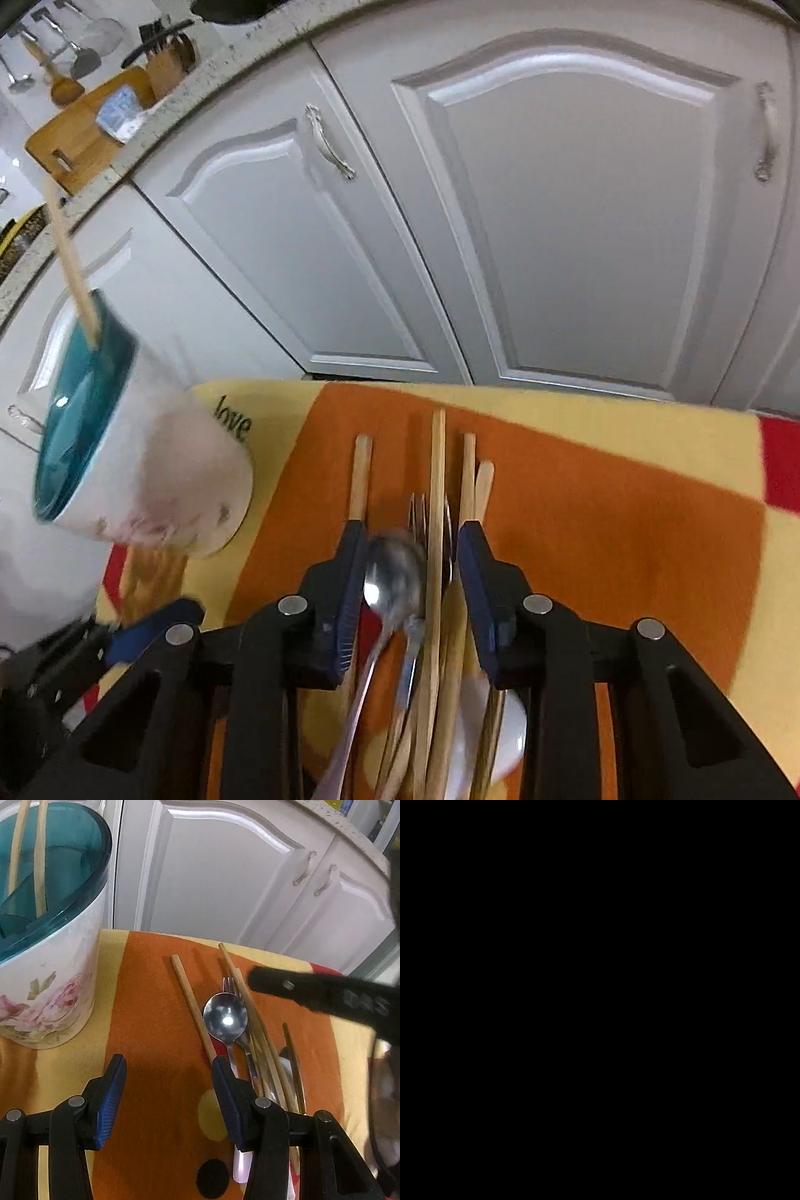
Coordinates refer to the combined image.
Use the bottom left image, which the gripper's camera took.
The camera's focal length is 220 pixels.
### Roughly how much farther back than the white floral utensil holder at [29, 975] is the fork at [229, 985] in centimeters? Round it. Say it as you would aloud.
fifteen centimetres

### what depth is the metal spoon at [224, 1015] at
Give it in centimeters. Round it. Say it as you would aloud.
eighteen centimetres

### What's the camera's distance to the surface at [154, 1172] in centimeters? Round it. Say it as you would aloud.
twelve centimetres

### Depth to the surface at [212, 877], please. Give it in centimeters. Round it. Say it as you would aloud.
forty-four centimetres

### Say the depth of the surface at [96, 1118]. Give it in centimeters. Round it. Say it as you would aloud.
six centimetres

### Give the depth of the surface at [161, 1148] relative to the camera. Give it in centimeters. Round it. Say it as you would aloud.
thirteen centimetres

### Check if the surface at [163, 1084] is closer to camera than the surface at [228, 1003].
yes

